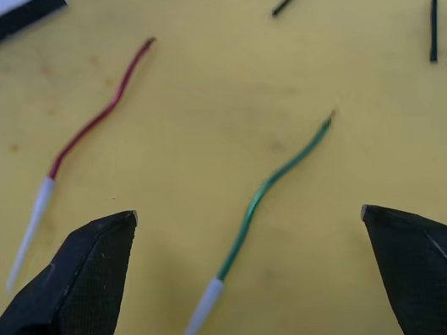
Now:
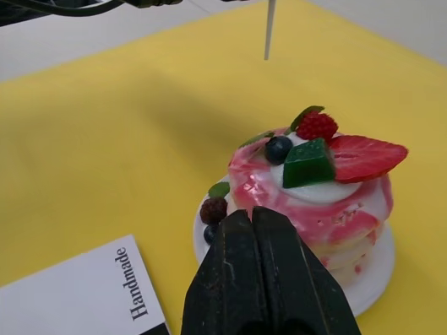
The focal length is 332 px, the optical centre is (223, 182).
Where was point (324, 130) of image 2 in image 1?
out of view
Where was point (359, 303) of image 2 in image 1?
out of view
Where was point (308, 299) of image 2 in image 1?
on the gripper
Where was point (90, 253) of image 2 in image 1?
out of view
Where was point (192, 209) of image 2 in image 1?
out of view
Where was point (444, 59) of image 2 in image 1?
out of view
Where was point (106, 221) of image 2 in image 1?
out of view
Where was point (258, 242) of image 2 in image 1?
on the gripper
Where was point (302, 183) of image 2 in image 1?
out of view
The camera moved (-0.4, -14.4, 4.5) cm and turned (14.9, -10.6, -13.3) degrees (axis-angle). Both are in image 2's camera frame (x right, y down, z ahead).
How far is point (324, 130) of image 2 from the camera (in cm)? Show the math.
Match in image 1: out of view, so can't triangulate
Estimated depth ≈ 16.4 cm
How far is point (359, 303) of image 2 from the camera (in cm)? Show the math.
Match in image 1: out of view, so can't triangulate
Estimated depth ≈ 18.1 cm
